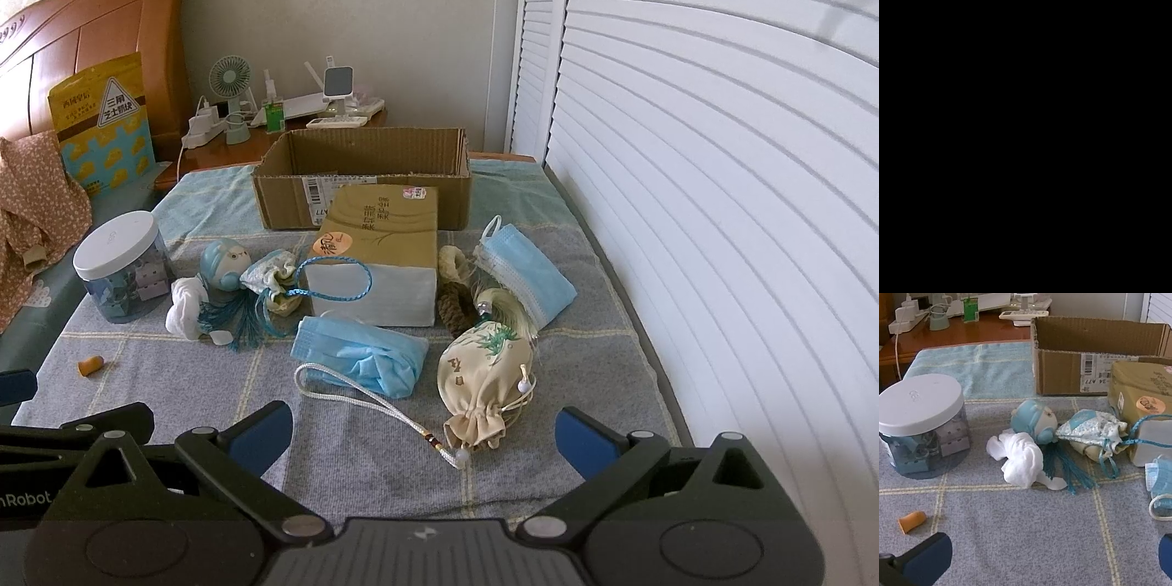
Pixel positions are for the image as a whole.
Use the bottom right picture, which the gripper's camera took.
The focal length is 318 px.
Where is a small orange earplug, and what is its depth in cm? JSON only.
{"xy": [913, 521], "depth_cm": 25.7}
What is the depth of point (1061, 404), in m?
0.411
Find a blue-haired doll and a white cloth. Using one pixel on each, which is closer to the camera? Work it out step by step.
Blue-haired doll: pixel (1036, 422), depth ~ 32.1 cm
White cloth: pixel (1019, 458), depth ~ 27.5 cm
Depths: 27.5 < 32.1
Answer: white cloth
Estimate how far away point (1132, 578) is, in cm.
23.2
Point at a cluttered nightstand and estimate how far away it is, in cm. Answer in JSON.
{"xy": [957, 324], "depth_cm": 83.4}
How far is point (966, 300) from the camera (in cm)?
79.8
